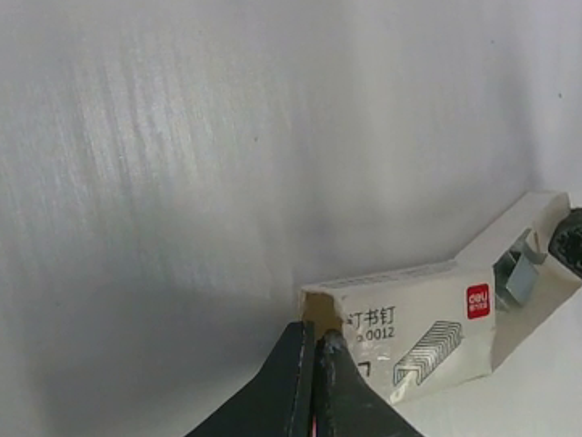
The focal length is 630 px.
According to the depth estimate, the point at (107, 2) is 4.8 inches from the camera.
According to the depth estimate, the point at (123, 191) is 4.9 inches from the camera.
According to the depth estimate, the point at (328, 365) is 4.5 inches from the camera.
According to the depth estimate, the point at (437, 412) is 7.0 inches from the camera.
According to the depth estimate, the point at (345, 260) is 6.1 inches from the camera.
